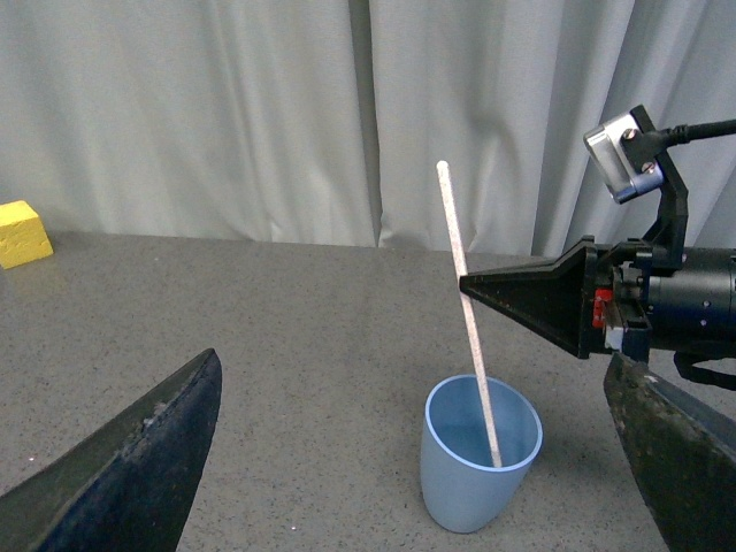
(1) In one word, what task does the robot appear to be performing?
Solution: Stirring
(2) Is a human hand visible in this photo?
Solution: No, there is no human hand visible in this photo.
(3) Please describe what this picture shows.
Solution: A black robotic gripper holds a thin, pale stick whose lower end is inside a blue cup on a grey surface, with a yellow block at the left edge and a light grey curtain behind.
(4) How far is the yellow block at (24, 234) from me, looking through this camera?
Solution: 60.9 cm.
